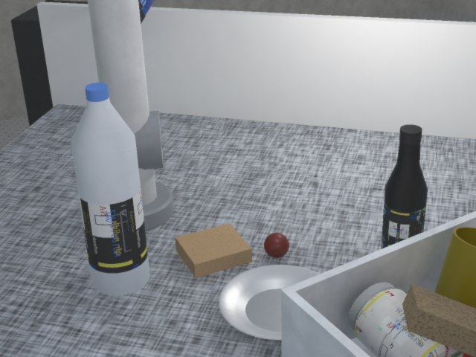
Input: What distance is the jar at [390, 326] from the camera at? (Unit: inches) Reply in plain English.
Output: From the lens, the jar at [390, 326] is about 35.7 inches away.
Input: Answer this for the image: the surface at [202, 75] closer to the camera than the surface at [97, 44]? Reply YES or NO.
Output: NO
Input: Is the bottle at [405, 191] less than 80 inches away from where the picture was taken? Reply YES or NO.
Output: YES
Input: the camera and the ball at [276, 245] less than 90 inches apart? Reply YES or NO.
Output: YES
